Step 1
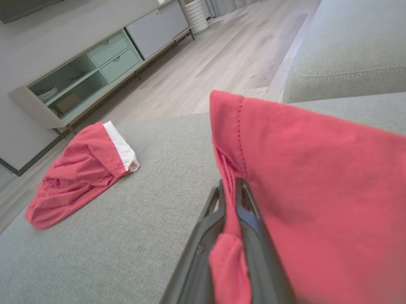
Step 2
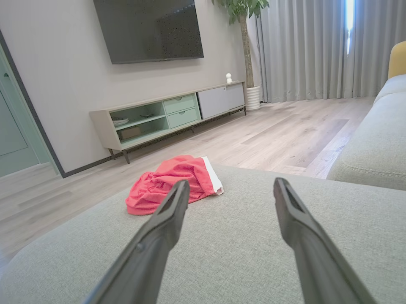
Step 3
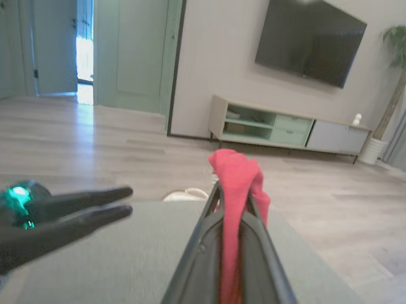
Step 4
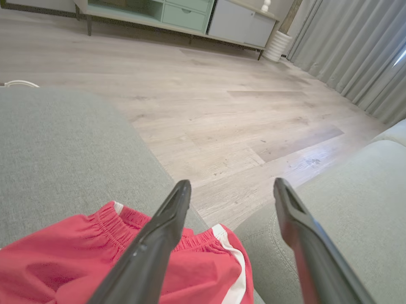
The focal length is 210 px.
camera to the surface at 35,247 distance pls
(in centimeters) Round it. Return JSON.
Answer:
{"answer_cm": 17}
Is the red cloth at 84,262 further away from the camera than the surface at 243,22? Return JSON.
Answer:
{"answer": false}
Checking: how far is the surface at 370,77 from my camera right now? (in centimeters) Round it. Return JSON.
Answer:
{"answer_cm": 255}
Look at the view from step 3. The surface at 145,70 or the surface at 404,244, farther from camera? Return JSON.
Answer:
{"answer": "surface at 145,70"}
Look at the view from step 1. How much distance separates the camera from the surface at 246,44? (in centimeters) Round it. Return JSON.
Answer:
{"answer_cm": 181}
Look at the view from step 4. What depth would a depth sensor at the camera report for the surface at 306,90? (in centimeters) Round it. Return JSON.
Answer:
{"answer_cm": 239}
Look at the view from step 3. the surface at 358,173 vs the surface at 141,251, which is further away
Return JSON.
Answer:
{"answer": "surface at 358,173"}
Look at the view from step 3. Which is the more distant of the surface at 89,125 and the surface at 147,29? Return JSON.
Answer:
{"answer": "surface at 147,29"}
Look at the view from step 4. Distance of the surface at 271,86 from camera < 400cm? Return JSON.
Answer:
{"answer": true}
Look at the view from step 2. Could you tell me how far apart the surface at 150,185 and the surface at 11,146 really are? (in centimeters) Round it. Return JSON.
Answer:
{"answer_cm": 302}
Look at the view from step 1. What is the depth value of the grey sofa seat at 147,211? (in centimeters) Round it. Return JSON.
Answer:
{"answer_cm": 23}
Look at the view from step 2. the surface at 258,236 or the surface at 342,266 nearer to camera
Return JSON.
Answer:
{"answer": "surface at 342,266"}
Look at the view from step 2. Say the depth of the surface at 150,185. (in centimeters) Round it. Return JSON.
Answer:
{"answer_cm": 43}
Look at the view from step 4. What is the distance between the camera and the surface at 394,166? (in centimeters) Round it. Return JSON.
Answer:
{"answer_cm": 66}
